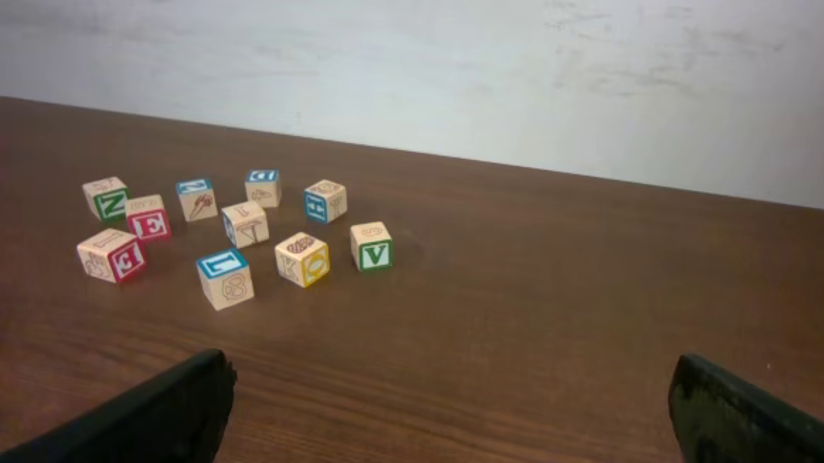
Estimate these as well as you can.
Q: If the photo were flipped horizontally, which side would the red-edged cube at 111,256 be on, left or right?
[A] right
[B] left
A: A
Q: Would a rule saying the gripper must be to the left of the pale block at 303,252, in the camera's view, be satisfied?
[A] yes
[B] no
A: B
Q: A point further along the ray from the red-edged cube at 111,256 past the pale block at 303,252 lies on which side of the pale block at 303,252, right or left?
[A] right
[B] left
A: A
